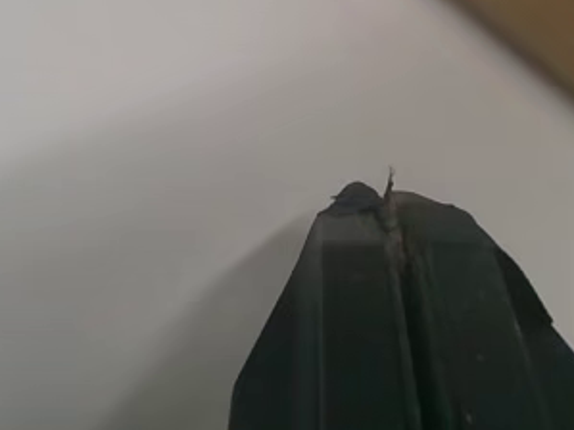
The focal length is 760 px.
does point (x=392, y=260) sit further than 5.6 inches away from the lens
Nope

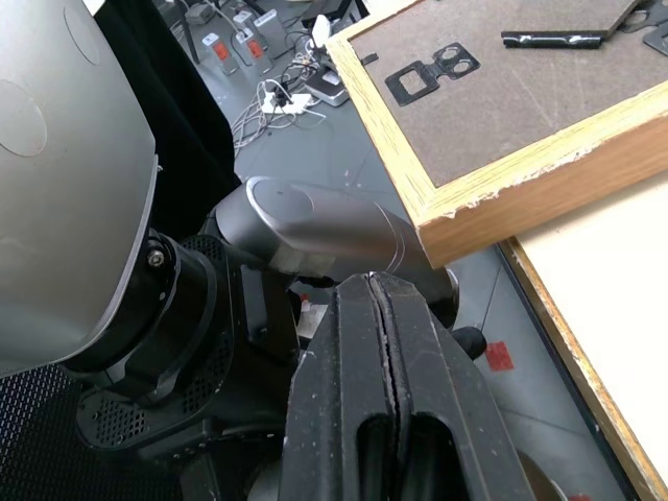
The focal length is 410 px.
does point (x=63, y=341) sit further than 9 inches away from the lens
Nope

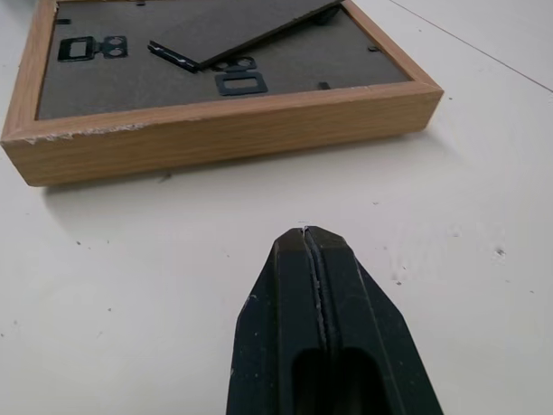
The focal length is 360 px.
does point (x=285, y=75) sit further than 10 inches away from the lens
Nope

